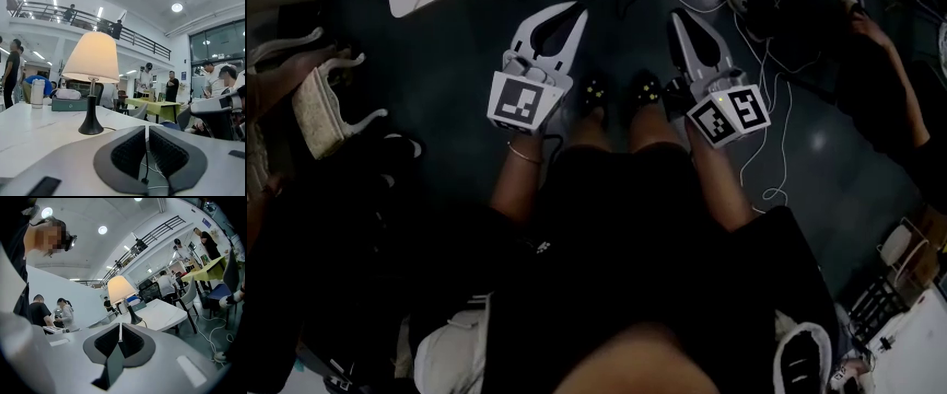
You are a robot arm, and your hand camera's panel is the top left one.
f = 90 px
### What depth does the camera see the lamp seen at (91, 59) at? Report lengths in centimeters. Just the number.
25.4

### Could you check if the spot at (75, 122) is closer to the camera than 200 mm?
No

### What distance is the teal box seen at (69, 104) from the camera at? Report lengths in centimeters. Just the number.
58.8

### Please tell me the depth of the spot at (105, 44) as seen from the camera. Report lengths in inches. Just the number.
11.2

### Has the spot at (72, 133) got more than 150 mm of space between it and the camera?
Yes

